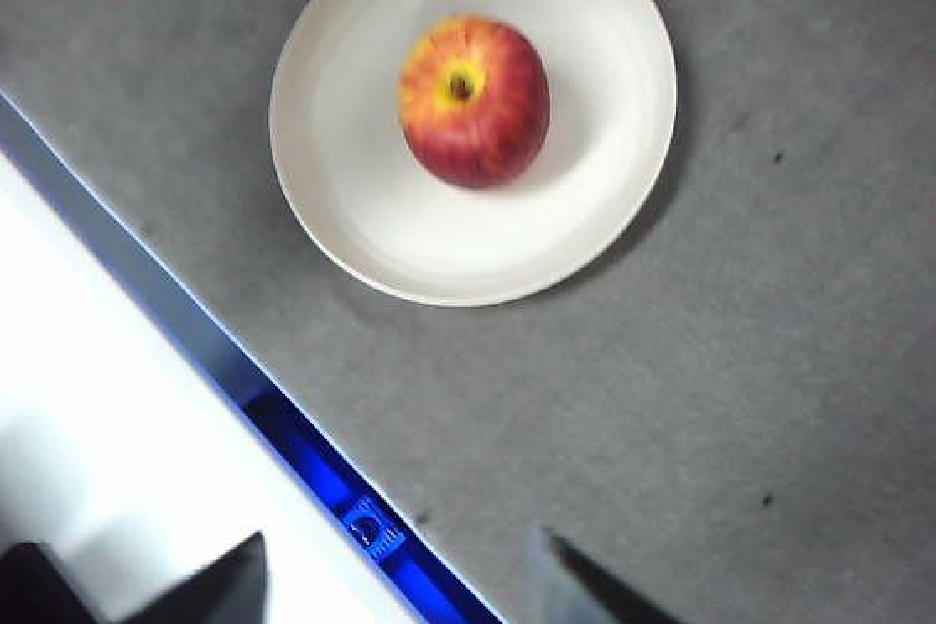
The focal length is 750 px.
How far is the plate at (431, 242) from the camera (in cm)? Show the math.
Physical span ≈ 19.6 cm
Opposite edges: (272, 152), (666, 152)
Span in pixels = 666 − 272 = 394 px
Distance from the camera = focal length × physical span ÷ span in pixels = 750 × 19.6 ÷ 394 = 37.3 cm
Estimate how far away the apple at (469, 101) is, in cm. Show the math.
Physical span ≈ 6.8 cm
Opposite edges: (398, 101), (549, 101)
Span in pixels = 549 − 398 = 151 px
Distance from the camera = focal length × physical span ÷ span in pixels = 750 × 6.8 ÷ 151 = 33.8 cm
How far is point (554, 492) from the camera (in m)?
0.368
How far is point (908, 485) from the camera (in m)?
0.341
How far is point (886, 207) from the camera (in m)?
0.357
